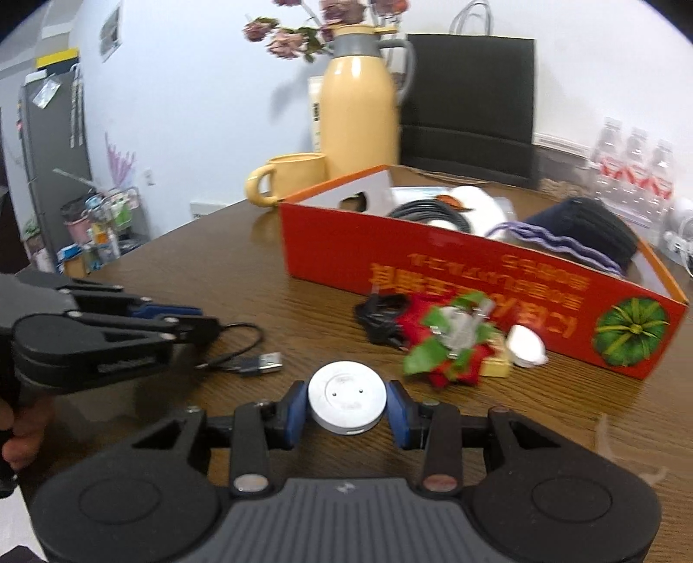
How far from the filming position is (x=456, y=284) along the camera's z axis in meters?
0.209

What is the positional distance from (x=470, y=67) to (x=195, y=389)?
612 mm

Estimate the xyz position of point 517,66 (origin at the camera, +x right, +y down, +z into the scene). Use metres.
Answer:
(0.281, -0.407, 0.360)

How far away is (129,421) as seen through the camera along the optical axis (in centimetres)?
15.5

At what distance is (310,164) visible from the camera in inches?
17.54

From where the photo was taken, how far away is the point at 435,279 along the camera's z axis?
8.47 inches

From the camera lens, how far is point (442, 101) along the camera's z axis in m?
0.476

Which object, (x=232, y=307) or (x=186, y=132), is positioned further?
(x=186, y=132)

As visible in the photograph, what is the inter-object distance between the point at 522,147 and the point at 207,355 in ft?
1.794

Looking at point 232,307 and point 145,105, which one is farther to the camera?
point 145,105

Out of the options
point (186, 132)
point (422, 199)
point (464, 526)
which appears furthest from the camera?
point (186, 132)

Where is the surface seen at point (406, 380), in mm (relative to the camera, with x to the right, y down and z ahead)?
(34, 40, 183)

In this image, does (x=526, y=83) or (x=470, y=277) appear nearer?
(x=470, y=277)

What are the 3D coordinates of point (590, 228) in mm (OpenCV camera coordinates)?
(160, -55, 163)

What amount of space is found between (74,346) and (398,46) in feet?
1.814

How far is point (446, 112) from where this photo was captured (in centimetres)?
48.2

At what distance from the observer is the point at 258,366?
18.9 cm

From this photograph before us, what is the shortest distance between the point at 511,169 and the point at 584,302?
0.407 metres

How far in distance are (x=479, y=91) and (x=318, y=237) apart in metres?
0.448

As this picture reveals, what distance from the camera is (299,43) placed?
0.447 m

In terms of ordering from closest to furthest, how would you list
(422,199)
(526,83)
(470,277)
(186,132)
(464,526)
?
(464,526), (470,277), (422,199), (526,83), (186,132)

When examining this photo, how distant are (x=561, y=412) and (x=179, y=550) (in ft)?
0.640

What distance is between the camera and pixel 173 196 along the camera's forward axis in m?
1.238
